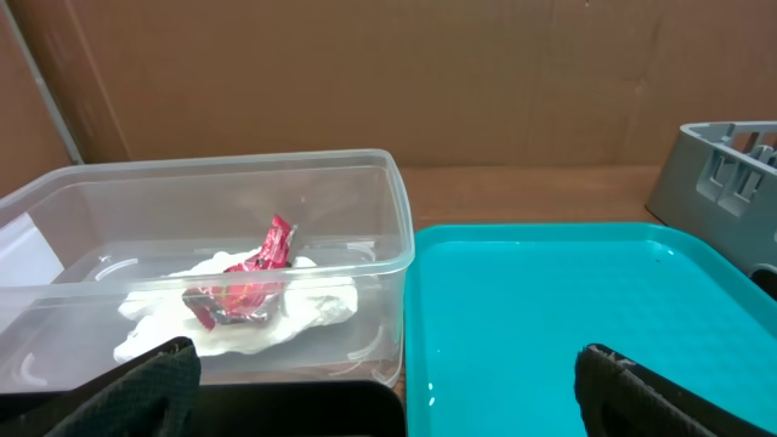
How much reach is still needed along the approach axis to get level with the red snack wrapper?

0.142 meters

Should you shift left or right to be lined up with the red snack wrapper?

left

